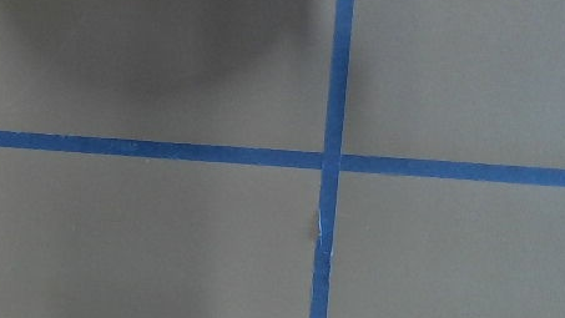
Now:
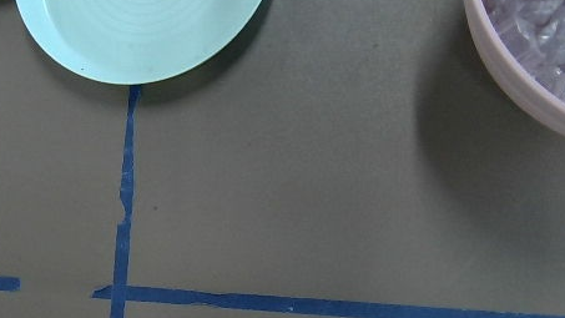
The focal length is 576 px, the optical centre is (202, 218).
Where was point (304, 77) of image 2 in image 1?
out of view
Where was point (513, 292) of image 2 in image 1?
[61, 115]
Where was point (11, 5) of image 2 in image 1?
out of view
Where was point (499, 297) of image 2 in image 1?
[48, 120]
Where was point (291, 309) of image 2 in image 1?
out of view
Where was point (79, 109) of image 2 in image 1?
out of view
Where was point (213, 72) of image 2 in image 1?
out of view
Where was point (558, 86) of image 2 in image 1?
out of view
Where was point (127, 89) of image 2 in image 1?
out of view
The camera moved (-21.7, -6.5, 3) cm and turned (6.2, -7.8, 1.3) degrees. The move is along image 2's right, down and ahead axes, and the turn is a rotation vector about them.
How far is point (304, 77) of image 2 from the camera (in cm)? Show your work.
Match in image 1: out of view, so can't triangulate
Depth by eye ≈ 37.1 cm
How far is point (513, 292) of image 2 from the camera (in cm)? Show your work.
Match in image 1: (61, 115)
Lens distortion: small
Corrected for the turn = (61, 115) rotated by (-6.2, 7.8, -1.3) degrees = (142, 182)
Shift in x = 142 - 513 = -371 px
Pixels from centre = 142 - 202 = -60 px
Depth = (focal length × move right - pixels from centre × move ahead) / shift = (576 × (-21.7) - (-60) × 3) / (-371) = (-12499.2 - (-180)) / (-371) = -12319.2 / (-371) = 33.2 cm
